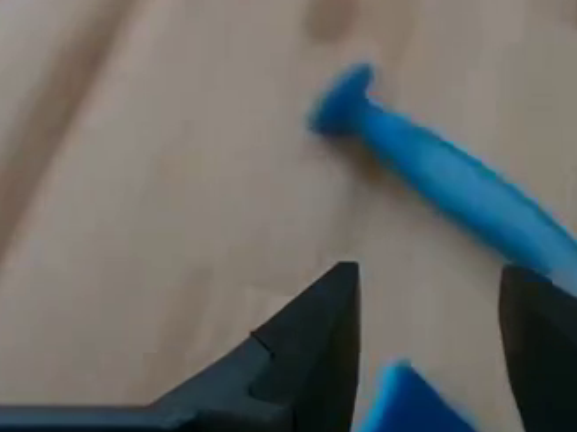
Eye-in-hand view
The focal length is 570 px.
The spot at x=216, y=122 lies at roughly 19.9 cm from the camera.
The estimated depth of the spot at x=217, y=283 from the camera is 18.4 cm.
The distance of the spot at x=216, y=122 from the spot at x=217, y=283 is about 5.5 cm.
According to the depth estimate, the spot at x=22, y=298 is 17.9 cm from the camera.
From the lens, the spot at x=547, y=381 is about 7.9 cm away.
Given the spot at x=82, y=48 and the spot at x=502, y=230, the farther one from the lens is the spot at x=82, y=48.
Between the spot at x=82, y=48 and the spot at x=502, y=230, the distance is 15.2 cm.
